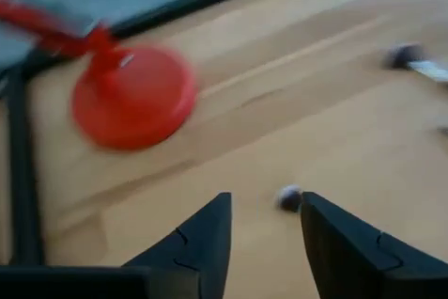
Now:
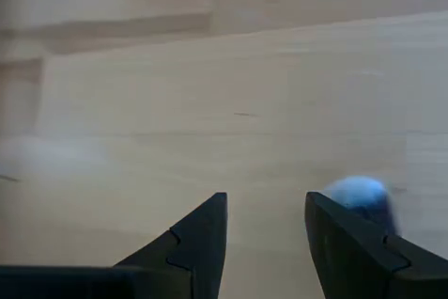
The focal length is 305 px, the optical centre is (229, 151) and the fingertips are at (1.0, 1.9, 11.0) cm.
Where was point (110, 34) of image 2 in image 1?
[140, 184]
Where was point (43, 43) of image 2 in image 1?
[94, 205]
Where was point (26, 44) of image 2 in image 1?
[80, 210]
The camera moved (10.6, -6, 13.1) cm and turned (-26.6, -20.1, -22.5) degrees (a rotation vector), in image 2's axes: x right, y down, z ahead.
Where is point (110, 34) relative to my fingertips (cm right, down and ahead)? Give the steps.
Same point in image 1: (140, 184)
Lens distortion: small
With the camera's turn undone = (140, 184) rotated by (26.6, 20.1, 22.5) degrees = (269, 24)
Parallax in x = 269 - 110 = 159 px
Pixels from centre = 269 - 229 = 40 px
Depth = (focal length · move right - pixels from centre · move ahead) / parallax = (305 · 10.6 - 40 · 13.1) / 159 = (3233 - 524) / 159 = 2709 / 159 = 17.0 cm
Right of the camera = (x - centre x) · depth / focal length = (110 - 229) · 17.0 / 305 = -6.6 cm
Down from the camera = (y - centre y) · depth / focal length = (34 - 151) · 17.0 / 305 = -6.5 cm
Offset = (right, down, depth) - fingertips = (-6.6, -6.5, 17.0) - (1.0, 1.9, 11.0) = (-7.6, -8.4, 6.0) cm
Between the fingers? no
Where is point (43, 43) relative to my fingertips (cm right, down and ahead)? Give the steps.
Same point in image 1: (94, 205)
Lens distortion: small
With the camera's turn undone = (94, 205) rotated by (26.6, 20.1, 22.5) degrees = (222, 30)
Parallax in x = 222 - 43 = 179 px
Pixels from centre = 222 - 229 = -7 px
Depth = (focal length · move right - pixels from centre · move ahead) / parallax = (305 · 10.6 - (-7) · 13.1) / 179 = (3233 - (-91.7)) / 179 = 3324.7 / 179 = 18.6 cm
Right of the camera = (x - centre x) · depth / focal length = (43 - 229) · 18.6 / 305 = -11.3 cm
Down from the camera = (y - centre y) · depth / focal length = (43 - 151) · 18.6 / 305 = -6.6 cm
Offset = (right, down, depth) - fingertips = (-11.3, -6.6, 18.6) - (1.0, 1.9, 11.0) = (-12.3, -8.5, 7.6) cm
Between the fingers? no
